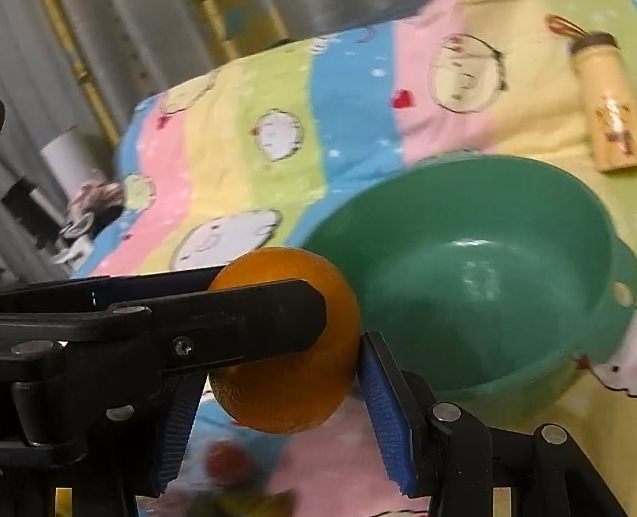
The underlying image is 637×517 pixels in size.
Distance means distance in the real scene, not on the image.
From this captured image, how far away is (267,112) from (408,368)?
16.38 inches

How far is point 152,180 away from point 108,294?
23.39 inches

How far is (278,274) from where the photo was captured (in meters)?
0.115

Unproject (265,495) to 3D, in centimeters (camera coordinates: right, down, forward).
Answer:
(-2.9, 14.5, 19.8)

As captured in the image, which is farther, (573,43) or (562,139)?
(562,139)

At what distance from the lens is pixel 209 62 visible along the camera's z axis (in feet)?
3.136

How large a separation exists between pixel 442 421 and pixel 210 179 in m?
0.586

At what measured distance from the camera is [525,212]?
0.819 feet

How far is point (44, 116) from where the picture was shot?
113.7 centimetres

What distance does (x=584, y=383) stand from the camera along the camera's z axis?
17.5cm

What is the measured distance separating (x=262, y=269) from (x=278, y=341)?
1.24 inches

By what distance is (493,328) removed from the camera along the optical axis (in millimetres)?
239

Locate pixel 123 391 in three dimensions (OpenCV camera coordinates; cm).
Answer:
(-3.5, 2.5, 5.9)

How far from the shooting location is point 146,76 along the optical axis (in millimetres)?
957

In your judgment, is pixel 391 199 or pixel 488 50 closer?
pixel 391 199

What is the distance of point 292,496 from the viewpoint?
19.6 centimetres

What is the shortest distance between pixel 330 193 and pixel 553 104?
12.46 inches

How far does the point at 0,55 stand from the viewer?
985 millimetres

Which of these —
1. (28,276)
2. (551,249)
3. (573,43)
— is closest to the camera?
(551,249)

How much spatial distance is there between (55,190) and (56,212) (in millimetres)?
211

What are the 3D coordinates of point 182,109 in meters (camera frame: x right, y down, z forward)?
(-0.236, -0.261, 0.599)

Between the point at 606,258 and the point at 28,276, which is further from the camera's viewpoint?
the point at 28,276

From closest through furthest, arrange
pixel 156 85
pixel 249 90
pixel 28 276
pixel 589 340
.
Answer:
pixel 589 340 < pixel 249 90 < pixel 156 85 < pixel 28 276
